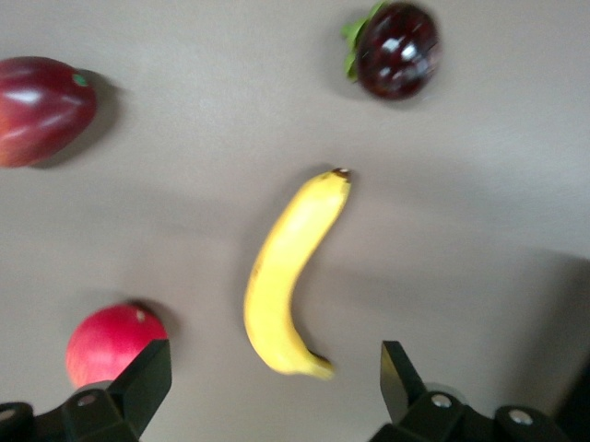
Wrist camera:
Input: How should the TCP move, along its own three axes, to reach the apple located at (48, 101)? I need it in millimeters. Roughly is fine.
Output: 166 mm to the left, 141 mm up and 97 mm forward.
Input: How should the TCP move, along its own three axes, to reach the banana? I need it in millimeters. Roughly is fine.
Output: 15 mm to the right, 54 mm up and 110 mm forward.
